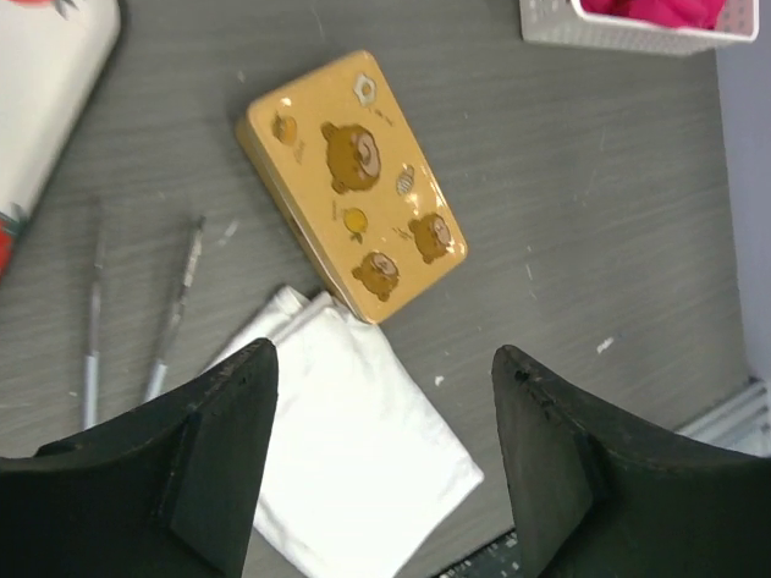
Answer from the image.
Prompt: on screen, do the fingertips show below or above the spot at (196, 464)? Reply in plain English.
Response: In the picture, the fingertips are above the spot at (196, 464).

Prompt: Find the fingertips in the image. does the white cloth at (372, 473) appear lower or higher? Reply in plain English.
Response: In the image, the white cloth at (372, 473) appears lower than the fingertips.

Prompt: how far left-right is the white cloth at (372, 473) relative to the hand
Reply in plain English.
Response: Measured left/right from the fingertips, the white cloth at (372, 473) sits 15 mm left.

